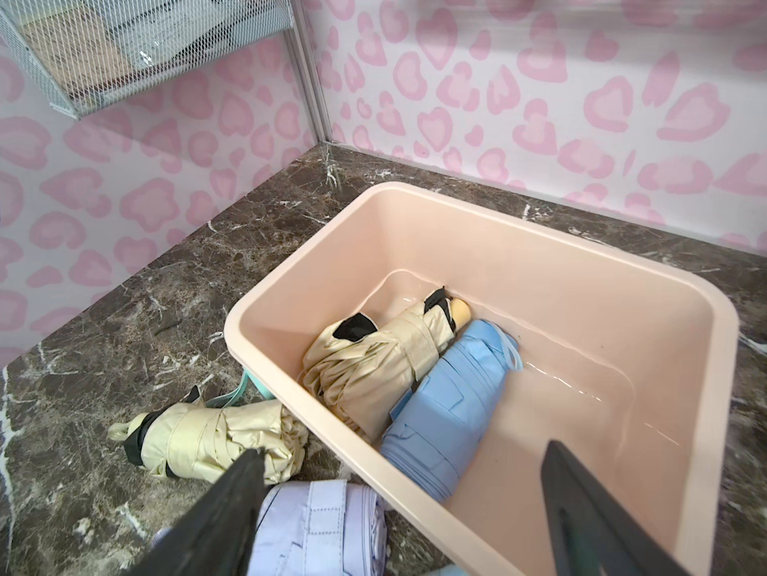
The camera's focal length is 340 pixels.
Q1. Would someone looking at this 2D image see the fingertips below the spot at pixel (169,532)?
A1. no

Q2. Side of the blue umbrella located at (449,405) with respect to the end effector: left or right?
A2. right

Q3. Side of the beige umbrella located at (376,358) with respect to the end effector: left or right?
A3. left

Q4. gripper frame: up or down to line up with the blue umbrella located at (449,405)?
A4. down

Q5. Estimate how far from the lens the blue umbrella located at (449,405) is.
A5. 11.3 inches

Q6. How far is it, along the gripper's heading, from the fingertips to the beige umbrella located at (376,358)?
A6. 6.8 inches

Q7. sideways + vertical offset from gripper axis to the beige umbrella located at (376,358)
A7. left: 0.5 inches / down: 4.1 inches

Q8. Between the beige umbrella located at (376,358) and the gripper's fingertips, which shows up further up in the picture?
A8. the beige umbrella located at (376,358)

